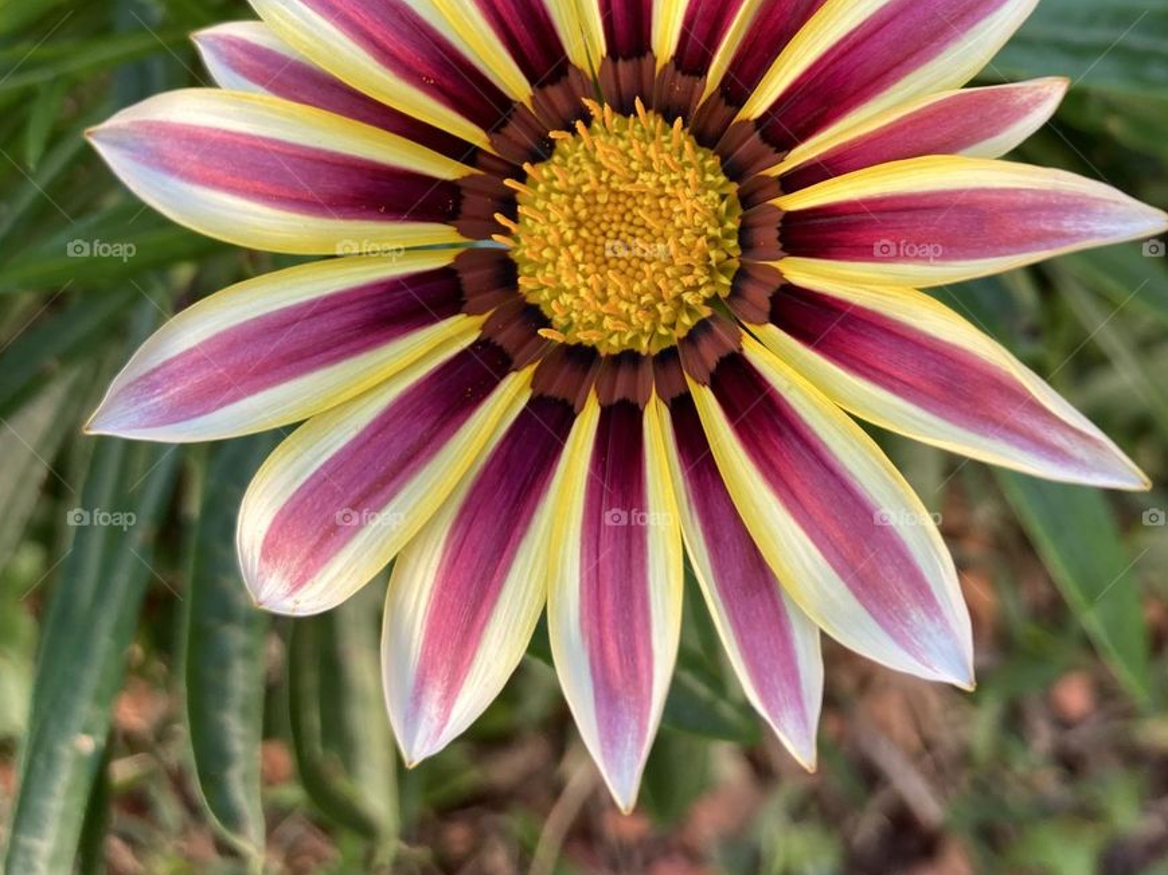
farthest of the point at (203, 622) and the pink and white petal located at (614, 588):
point at (203, 622)
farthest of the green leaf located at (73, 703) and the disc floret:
green leaf
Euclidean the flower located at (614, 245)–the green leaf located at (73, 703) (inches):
2.9
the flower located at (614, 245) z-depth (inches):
5.8
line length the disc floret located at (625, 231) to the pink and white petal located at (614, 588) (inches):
1.1
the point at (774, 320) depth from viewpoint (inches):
5.9
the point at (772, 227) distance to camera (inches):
5.9
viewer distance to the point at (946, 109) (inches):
5.4
